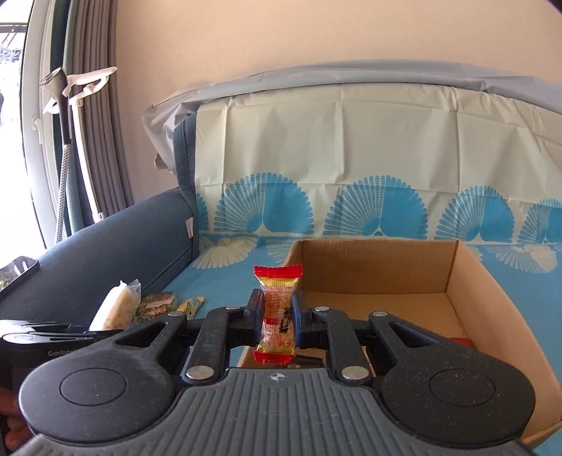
Input: camera to the white stand at (74, 104) longer than camera to the small red-and-gold wrapped candy at (278, 309)?
Output: Yes
Input: Guess how far the box at (471, 281) is from the lens.
Output: 12.0 inches
Input: What distance is the spot at pixel (336, 180) from the camera at?
Output: 24.8 inches
Input: The spot at pixel (234, 54) is less than 20 inches from camera, true?
Output: No
Input: What is the distance between the camera and the spot at pixel (197, 38)?
Output: 28.9 inches
